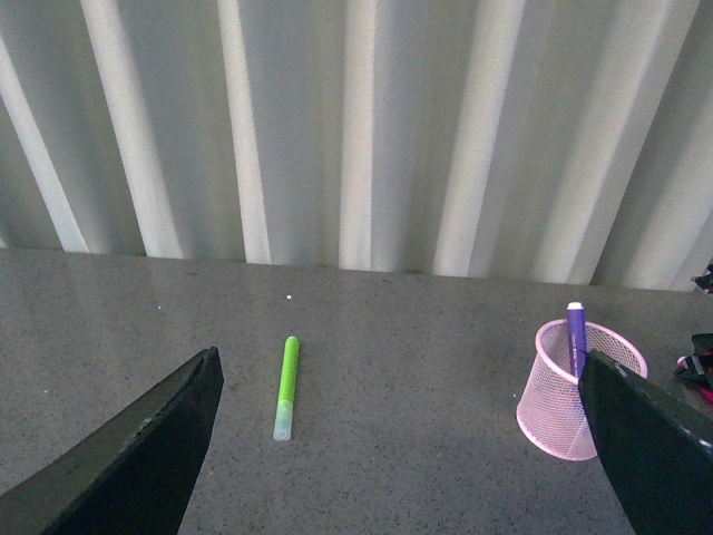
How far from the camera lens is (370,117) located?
541 millimetres

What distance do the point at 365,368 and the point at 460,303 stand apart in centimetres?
18.9

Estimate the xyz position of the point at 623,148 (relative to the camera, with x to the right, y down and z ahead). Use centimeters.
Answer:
(33.5, -15.7, 55.3)

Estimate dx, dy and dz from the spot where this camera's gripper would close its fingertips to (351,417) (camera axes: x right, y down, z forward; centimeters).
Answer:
(-1.4, 12.0, 33.5)

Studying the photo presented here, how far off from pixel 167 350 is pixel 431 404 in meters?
0.303

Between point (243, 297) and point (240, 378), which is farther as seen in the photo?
point (243, 297)

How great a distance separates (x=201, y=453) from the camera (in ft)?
0.296

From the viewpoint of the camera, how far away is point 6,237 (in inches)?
27.75

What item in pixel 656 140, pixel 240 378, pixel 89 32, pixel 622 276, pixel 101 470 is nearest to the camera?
pixel 101 470

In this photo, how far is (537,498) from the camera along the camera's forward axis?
36.9 cm

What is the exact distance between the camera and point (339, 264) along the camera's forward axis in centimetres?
70.5

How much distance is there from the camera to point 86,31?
0.541 meters

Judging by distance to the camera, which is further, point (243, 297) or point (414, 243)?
point (414, 243)

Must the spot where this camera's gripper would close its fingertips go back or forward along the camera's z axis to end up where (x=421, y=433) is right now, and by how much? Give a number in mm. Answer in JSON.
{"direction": "forward", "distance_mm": 321}

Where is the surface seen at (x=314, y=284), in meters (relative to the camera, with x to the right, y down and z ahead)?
(-0.060, 0.016, 0.641)

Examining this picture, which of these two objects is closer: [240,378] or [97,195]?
[240,378]

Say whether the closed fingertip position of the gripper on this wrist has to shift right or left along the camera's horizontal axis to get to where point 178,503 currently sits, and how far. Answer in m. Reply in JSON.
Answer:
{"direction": "left", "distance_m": 0.042}

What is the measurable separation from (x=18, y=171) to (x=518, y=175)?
721 millimetres

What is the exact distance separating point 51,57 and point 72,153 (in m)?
0.122

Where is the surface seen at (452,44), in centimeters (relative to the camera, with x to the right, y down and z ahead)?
(11.6, -27.6, 53.0)

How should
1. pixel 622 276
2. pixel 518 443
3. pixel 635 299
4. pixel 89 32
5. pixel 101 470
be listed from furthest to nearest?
pixel 622 276
pixel 635 299
pixel 89 32
pixel 518 443
pixel 101 470

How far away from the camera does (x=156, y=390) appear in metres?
0.081

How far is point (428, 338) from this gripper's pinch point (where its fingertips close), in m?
0.456

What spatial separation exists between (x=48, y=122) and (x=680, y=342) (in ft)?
2.844

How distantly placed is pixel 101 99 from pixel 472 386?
597mm

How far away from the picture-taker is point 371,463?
0.393 metres

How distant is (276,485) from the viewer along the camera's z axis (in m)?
0.370
